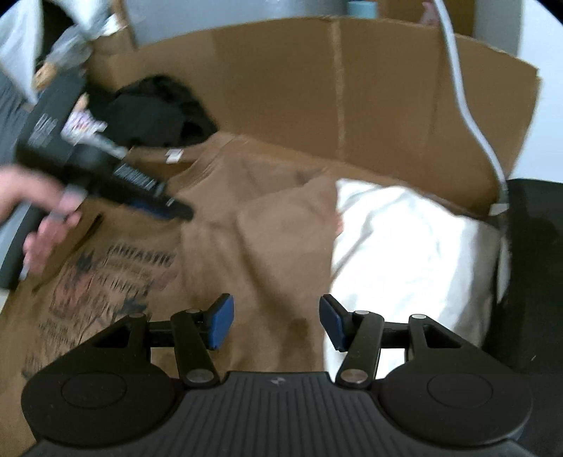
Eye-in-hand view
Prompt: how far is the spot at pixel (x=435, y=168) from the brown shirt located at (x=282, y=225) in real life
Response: About 21.4 cm apart.

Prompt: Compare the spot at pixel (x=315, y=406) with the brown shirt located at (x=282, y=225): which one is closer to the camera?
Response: That would be the spot at pixel (x=315, y=406).

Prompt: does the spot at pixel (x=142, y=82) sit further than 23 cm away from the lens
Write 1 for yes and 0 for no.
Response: 1

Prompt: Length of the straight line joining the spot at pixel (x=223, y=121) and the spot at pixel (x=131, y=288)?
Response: That's roughly 36.6 cm.

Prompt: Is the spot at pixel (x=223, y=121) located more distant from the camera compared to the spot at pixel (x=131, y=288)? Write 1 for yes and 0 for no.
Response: 1

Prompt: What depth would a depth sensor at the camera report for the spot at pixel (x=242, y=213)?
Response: Depth: 28.9 cm.

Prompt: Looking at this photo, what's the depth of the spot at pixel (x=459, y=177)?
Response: The spot at pixel (x=459, y=177) sits about 27.2 cm away.

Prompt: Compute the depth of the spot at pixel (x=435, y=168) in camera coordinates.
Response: Around 28.9 cm.

